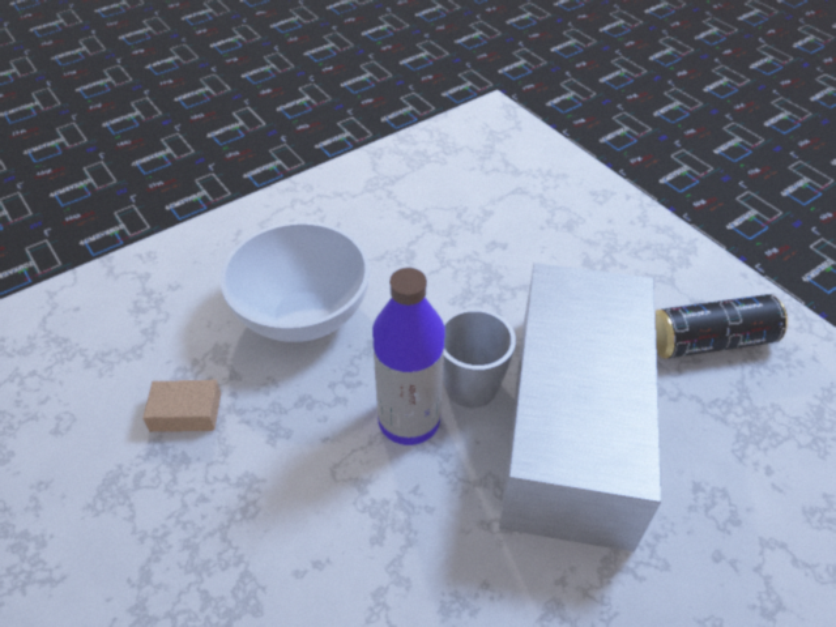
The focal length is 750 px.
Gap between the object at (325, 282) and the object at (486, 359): 9 centimetres
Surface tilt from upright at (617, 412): 90 deg
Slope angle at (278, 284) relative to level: 40 deg
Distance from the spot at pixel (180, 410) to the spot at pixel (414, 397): 23 centimetres
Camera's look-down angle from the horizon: 49 deg
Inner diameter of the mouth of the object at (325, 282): 15 centimetres
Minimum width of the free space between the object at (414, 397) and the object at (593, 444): 7 centimetres
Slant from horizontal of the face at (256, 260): 64 deg
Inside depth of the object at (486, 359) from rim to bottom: 8 centimetres
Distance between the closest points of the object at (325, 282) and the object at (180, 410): 6 centimetres
